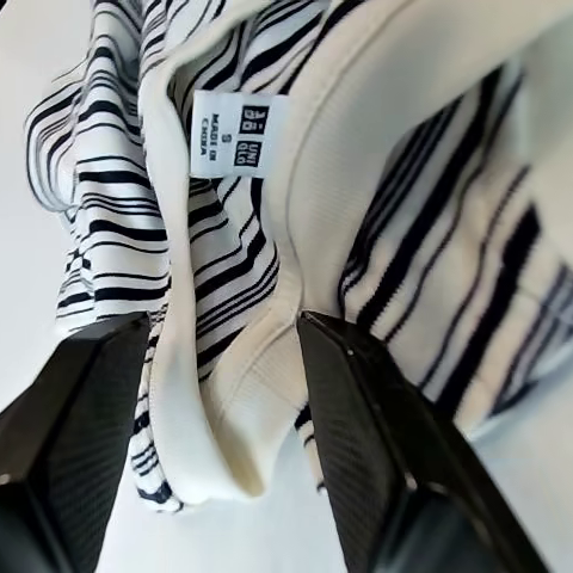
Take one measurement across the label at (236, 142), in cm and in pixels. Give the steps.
Real size ≈ 2.4 cm
Edges: (234, 176), (240, 93)
Size in pixels = √((240 − 234)² + (176 − 93)²) = 83 px
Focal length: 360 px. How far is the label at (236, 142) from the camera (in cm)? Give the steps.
Distance from the camera = focal length × real size / size in pixels = 360 × 2.4 / 83 = 10.4 cm
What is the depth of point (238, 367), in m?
0.10
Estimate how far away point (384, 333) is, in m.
0.10
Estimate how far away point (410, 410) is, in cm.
6.0
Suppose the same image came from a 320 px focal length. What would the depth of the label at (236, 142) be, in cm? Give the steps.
Distance from the camera = focal length × real size / size in pixels = 320 × 2.4 / 83 = 9.3 cm
